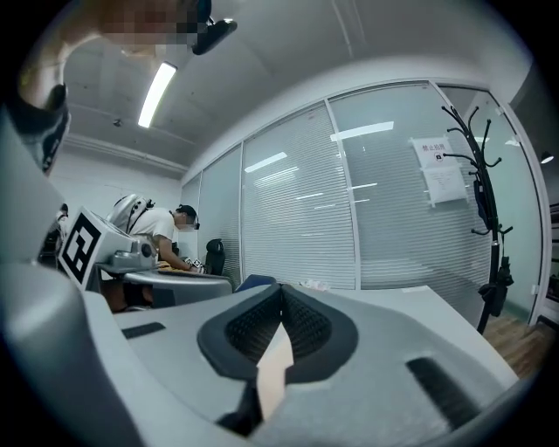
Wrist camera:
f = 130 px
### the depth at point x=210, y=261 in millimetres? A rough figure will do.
Approx. 1299 mm.

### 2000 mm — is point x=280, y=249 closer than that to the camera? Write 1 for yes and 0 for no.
1

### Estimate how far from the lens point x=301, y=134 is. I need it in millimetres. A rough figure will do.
Approx. 1060 mm.

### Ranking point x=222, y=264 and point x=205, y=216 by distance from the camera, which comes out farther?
Point x=205, y=216.

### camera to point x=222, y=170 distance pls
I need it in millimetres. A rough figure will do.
Approx. 1670 mm.

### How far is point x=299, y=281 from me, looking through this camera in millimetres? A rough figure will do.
Approx. 948 mm.

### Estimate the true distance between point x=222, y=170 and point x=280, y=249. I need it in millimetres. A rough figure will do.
Approx. 1367 mm.

